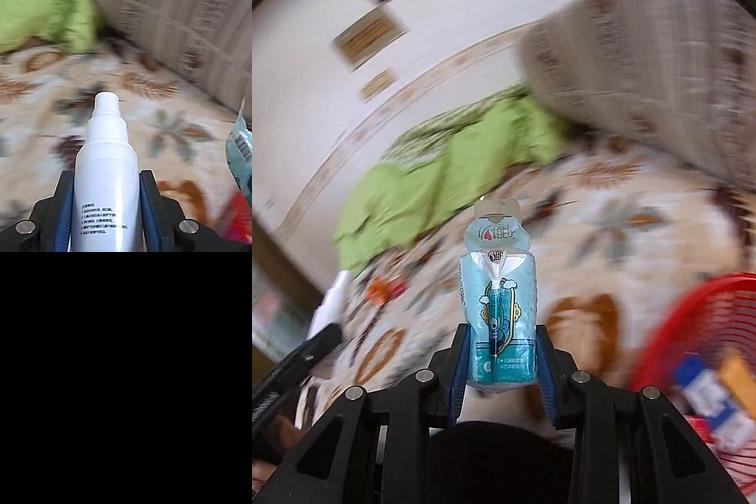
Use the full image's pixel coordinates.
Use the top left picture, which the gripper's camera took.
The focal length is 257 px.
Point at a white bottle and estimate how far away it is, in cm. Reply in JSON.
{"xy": [106, 193], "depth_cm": 9.9}
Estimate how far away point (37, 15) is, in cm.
71.2
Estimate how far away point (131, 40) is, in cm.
80.7
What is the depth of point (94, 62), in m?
0.696
